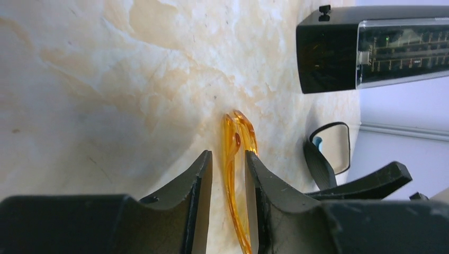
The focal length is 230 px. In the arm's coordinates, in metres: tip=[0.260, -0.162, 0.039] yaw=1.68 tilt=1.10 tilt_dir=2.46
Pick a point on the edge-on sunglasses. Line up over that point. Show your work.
Edge-on sunglasses: pixel (231, 175)
Spot straight below the gripper: (196, 149)
Gap right in the image ≈ 0.034 m
Gap up in the image ≈ -0.030 m
Image right, in the arm's axes = (cos(yaw), sin(yaw)) = (cos(1.68), sin(1.68)) = (-0.109, 0.994)
Image up, in the arm's axes = (-sin(yaw), cos(yaw)) = (-0.994, -0.109)
Move = gap right × image right + gap up × image up = 0.034 × (-0.109, 0.994) + (-0.030) × (-0.994, -0.109) = (0.026, 0.037) m
New position = tip + move = (0.260, -0.162) + (0.026, 0.037) = (0.286, -0.125) m
Distance to move = √(0.026² + 0.037²) = 0.045 m
Lined up to begin with (within 0.02 m)? 0.045 ≥ 0.02, so no
